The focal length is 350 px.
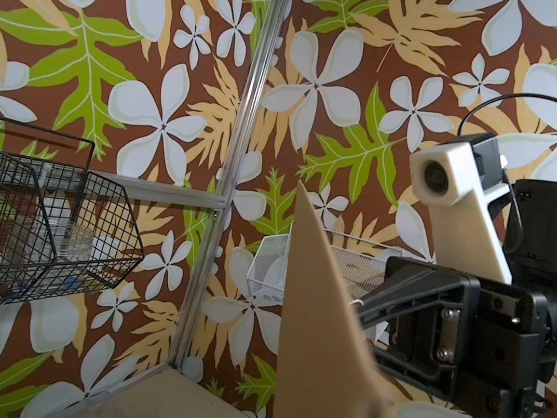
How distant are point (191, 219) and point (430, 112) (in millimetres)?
551

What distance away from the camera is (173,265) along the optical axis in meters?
0.80

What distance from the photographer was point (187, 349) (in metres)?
0.89

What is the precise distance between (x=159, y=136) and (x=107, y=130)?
0.10m

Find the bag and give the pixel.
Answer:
(317, 362)

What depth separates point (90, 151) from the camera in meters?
0.53

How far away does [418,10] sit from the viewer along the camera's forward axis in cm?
68.3

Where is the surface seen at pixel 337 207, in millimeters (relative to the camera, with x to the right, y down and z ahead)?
(129, -3, 741)

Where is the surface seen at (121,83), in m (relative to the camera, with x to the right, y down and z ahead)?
(-0.236, -0.180, 0.569)

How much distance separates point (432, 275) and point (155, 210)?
608 mm

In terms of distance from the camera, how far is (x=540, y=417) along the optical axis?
0.55 metres

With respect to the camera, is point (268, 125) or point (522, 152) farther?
point (268, 125)

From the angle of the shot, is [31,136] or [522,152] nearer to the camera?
[31,136]

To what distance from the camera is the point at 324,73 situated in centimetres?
77.5

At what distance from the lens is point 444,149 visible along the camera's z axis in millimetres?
196

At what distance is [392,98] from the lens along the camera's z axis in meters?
0.70

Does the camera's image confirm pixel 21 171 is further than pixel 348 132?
No

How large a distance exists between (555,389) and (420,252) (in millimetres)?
305
